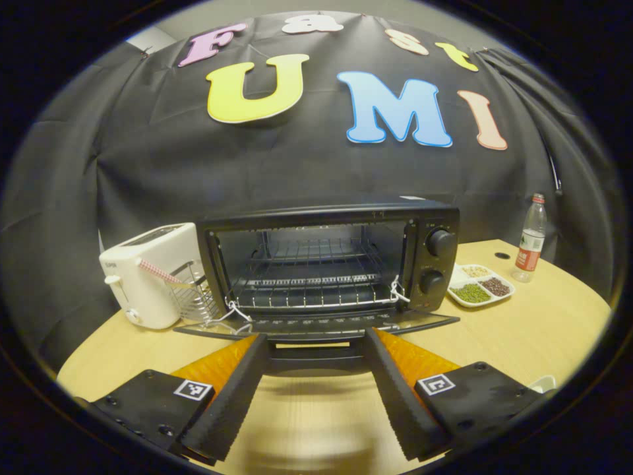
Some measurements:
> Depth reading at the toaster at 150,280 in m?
0.257 m
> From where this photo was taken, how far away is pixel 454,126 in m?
0.520 m
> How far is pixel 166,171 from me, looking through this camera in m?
0.516 m
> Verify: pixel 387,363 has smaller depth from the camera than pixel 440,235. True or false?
true
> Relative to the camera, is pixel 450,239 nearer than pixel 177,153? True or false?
true
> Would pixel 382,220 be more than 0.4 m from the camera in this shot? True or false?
false
